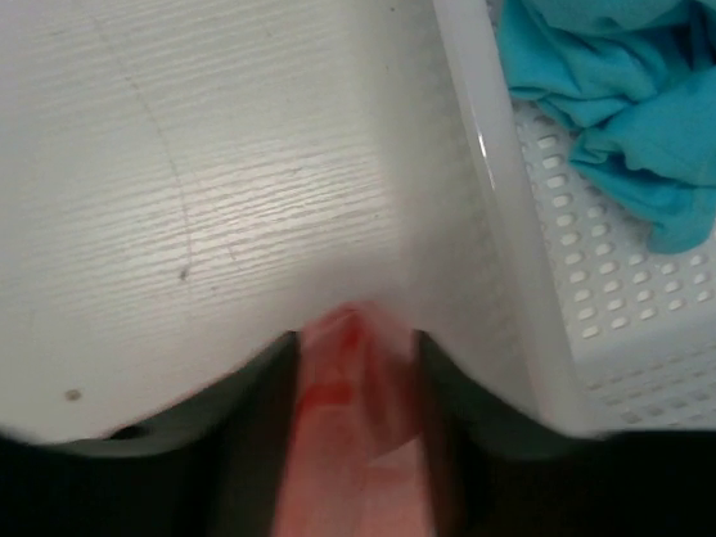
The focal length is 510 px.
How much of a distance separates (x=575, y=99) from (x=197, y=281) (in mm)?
180

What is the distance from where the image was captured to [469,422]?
0.10 m

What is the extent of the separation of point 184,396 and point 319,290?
0.14 meters

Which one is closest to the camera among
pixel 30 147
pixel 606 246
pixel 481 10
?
pixel 481 10

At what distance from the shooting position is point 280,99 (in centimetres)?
22.8

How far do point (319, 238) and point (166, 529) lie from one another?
0.17 metres

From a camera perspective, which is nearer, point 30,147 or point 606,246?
point 30,147

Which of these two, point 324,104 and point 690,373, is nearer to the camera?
point 324,104

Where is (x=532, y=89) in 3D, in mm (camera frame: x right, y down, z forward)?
(74, -75, 211)

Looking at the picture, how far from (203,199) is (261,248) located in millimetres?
33

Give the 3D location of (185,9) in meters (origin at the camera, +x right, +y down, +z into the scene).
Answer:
(-0.074, -0.112, 0.224)

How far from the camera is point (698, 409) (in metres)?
0.25

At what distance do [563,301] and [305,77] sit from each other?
160 mm

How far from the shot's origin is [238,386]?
0.11 metres

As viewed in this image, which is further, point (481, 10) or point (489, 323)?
point (489, 323)

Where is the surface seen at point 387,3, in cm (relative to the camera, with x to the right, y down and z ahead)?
(1.3, -12.0, 23.0)

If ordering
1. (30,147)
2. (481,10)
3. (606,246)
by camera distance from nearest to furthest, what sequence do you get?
1. (481,10)
2. (30,147)
3. (606,246)

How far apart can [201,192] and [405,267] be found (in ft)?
0.32

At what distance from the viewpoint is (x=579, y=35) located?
0.624 ft

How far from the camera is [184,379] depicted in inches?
9.06

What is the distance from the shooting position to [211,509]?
0.09 metres

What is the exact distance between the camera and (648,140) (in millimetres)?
201

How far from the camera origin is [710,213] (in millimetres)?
230
